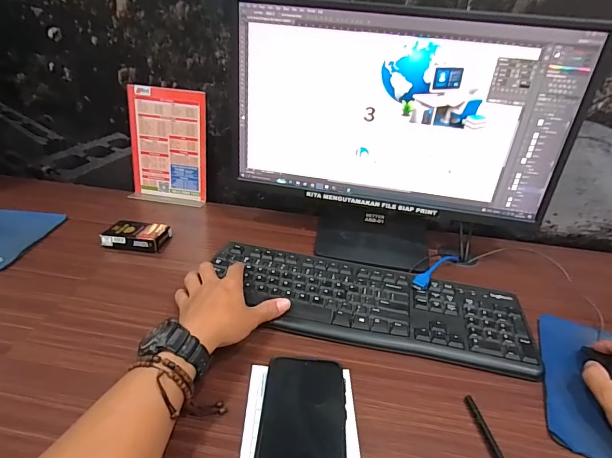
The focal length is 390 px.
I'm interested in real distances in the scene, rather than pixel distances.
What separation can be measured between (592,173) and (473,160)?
26.7cm

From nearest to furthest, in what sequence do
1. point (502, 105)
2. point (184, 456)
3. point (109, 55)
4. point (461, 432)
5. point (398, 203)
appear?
point (184, 456)
point (461, 432)
point (502, 105)
point (398, 203)
point (109, 55)

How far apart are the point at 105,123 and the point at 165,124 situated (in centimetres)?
13.8

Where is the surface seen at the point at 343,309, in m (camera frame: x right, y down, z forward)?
(0.048, 0.103, 0.494)

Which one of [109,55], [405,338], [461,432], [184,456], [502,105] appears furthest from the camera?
[109,55]

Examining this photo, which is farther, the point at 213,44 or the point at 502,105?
the point at 213,44

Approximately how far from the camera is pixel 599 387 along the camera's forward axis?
15.24 inches

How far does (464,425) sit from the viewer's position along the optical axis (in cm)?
38.6

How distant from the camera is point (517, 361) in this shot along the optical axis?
44.3 centimetres

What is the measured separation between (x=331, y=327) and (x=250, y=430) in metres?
0.157

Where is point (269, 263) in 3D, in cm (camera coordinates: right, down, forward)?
(-5.4, 5.1, 57.5)

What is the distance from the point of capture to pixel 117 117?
0.763m

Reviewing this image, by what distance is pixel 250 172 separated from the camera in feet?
2.154

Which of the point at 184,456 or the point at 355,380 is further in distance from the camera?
the point at 355,380

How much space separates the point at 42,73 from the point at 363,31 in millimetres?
642

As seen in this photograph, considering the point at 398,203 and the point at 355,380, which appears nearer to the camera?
the point at 355,380

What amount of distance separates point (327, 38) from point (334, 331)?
40.2cm

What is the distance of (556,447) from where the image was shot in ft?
1.216

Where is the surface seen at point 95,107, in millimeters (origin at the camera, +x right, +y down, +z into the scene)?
(-417, -241, 765)

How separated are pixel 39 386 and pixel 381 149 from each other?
53.1 centimetres

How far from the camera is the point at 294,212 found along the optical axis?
0.789m

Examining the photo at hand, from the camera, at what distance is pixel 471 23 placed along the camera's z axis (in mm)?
507

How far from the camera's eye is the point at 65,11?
68.7 centimetres
